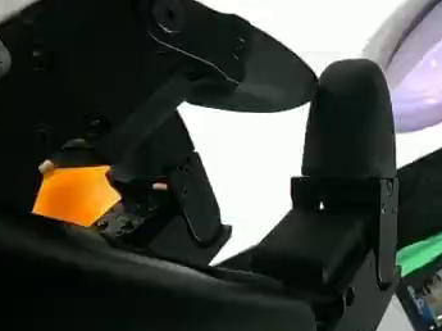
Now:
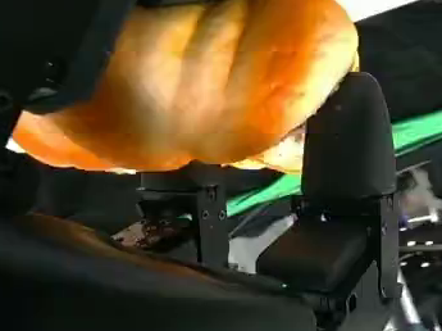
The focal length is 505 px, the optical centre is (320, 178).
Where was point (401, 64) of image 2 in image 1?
[434, 183]
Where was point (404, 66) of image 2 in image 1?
[436, 183]
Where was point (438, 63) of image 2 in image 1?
out of view
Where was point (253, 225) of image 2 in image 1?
out of view
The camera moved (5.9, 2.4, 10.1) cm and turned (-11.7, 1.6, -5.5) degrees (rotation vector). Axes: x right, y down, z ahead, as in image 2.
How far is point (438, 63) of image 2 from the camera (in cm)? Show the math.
Match in image 1: out of view, so can't triangulate
Estimated depth ~ 85.6 cm
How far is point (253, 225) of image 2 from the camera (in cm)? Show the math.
Match in image 1: out of view, so can't triangulate
Estimated depth ~ 112.3 cm
